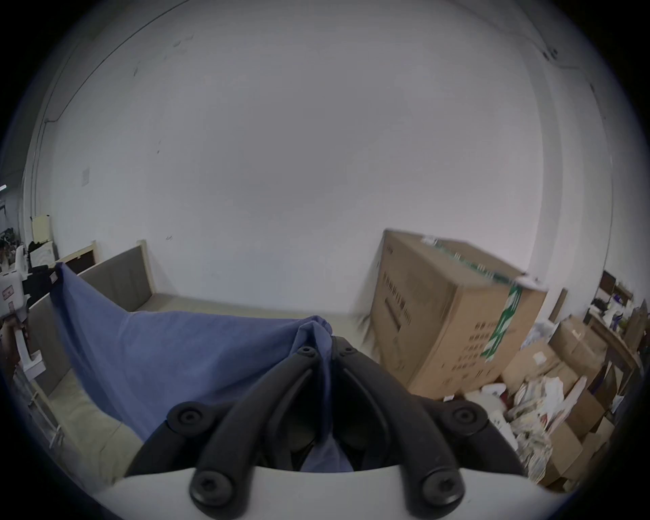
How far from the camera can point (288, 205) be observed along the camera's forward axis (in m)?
0.897

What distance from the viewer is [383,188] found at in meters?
0.872

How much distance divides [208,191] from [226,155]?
210mm

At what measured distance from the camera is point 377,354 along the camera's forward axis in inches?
30.88

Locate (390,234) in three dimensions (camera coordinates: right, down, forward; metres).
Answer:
(0.313, -0.121, 0.871)

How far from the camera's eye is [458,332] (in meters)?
0.411

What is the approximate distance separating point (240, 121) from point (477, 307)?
121.0 centimetres

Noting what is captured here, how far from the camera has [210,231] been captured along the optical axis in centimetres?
92.6

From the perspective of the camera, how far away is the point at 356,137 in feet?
2.580

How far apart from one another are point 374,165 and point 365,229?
32.2 centimetres

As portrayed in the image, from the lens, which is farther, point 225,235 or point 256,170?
point 225,235

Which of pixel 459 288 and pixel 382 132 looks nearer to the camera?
pixel 459 288

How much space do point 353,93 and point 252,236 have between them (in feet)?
2.934

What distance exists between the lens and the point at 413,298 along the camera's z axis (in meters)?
0.588

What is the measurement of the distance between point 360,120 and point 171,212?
1150 mm

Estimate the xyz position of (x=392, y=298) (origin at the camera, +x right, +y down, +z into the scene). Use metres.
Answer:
(0.289, 0.163, 0.781)

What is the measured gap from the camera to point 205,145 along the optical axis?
0.766 m

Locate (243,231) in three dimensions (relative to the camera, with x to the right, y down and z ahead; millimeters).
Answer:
(-423, -150, 934)

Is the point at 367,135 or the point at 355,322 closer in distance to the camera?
the point at 367,135

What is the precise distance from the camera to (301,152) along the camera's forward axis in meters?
0.810

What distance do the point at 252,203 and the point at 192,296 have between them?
74.6 cm

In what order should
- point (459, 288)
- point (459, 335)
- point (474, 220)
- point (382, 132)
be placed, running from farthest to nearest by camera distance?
point (474, 220) → point (382, 132) → point (459, 335) → point (459, 288)

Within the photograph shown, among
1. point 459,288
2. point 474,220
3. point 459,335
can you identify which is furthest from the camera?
point 474,220
